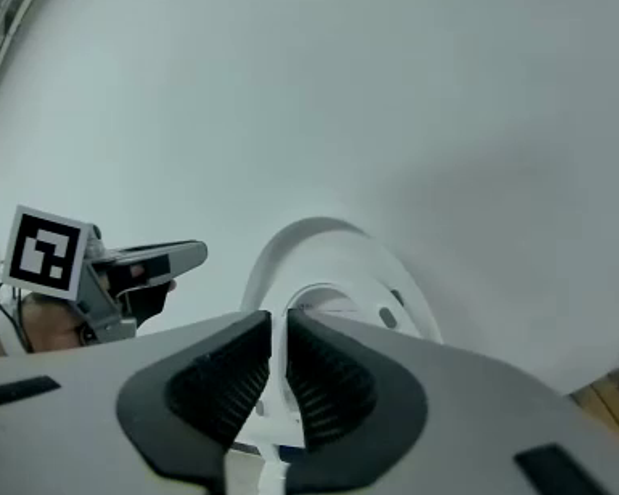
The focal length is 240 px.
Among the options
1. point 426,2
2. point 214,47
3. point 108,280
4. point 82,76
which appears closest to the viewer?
point 108,280

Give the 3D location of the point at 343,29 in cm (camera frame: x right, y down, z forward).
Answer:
(8.7, -45.0, 38.6)

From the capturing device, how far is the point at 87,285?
0.541 ft

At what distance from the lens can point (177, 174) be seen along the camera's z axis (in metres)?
0.581

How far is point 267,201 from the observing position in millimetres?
544

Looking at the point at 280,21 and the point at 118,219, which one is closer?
the point at 280,21

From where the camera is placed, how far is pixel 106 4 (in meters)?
0.453

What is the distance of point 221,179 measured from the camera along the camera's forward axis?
1.821ft

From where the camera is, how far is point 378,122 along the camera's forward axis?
445 millimetres

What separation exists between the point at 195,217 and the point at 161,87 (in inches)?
15.86

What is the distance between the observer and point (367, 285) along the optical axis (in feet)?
1.614

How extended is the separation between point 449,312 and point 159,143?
2.829 feet

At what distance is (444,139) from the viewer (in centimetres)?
43.2

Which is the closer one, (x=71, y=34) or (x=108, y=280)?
(x=108, y=280)

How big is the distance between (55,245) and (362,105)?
0.527 m

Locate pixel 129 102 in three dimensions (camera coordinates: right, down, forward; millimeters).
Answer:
(-573, -443, 554)

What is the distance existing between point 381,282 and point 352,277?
57 millimetres

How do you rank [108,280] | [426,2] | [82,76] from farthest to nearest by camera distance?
1. [82,76]
2. [426,2]
3. [108,280]

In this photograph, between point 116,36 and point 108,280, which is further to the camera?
point 116,36

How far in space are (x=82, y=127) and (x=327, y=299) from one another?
106.7cm

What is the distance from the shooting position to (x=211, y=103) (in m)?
0.503

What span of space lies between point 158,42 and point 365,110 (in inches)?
26.00

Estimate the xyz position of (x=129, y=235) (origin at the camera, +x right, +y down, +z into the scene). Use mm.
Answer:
(-597, -16, 691)
